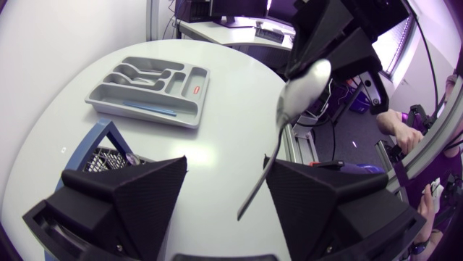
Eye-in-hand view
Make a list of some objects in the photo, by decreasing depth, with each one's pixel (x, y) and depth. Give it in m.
computer monitor: [282, 11], 1.333 m
computer monitor: [229, 9], 1.085 m
blue utensil: [154, 109], 0.442 m
gray cutlery tray: [163, 91], 0.441 m

